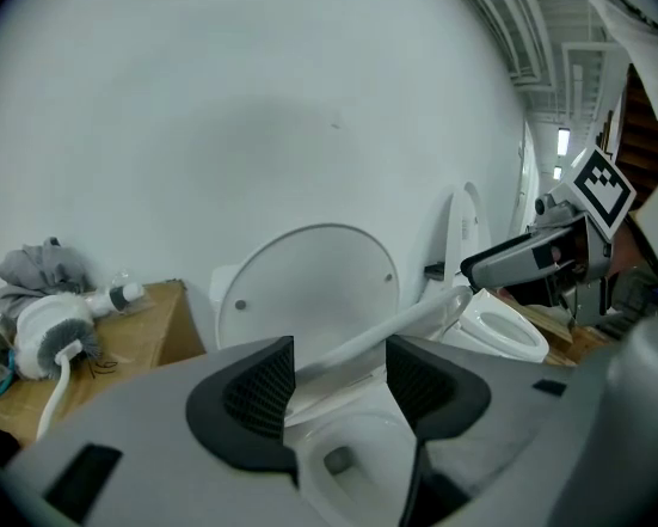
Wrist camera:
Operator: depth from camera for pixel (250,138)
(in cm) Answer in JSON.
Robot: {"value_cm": 33.2}
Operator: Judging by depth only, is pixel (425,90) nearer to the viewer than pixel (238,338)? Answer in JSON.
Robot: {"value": false}
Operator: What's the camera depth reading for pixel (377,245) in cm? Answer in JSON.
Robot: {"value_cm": 32.0}
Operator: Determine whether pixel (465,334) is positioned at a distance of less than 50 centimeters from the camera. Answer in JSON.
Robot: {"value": false}
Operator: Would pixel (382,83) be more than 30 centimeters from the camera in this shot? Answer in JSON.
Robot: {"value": true}
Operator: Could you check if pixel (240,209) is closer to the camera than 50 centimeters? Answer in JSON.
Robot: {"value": true}
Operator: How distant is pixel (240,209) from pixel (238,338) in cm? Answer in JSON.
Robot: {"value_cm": 28.2}
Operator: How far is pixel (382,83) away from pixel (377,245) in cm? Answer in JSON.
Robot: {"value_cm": 54.2}
